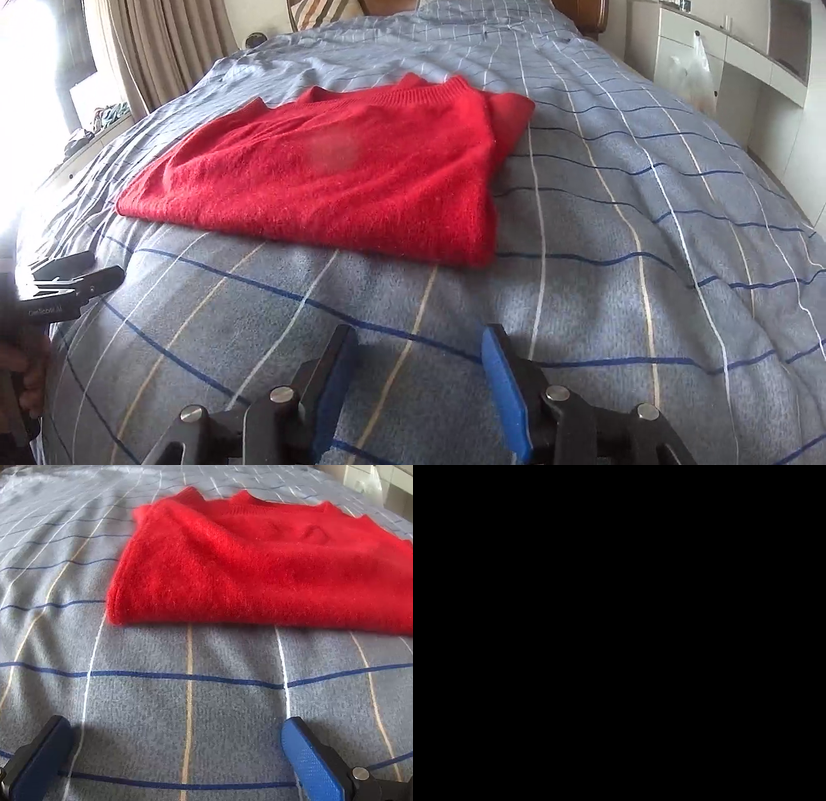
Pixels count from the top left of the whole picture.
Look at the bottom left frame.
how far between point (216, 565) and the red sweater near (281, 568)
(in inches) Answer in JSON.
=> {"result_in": 1.6}
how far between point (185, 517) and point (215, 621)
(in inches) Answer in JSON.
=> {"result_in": 3.9}
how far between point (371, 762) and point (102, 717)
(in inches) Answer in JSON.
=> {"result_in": 4.5}
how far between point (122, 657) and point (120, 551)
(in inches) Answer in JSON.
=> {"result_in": 4.6}
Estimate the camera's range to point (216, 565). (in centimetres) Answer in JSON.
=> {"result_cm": 14.2}
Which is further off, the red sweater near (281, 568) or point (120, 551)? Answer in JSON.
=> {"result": "point (120, 551)"}
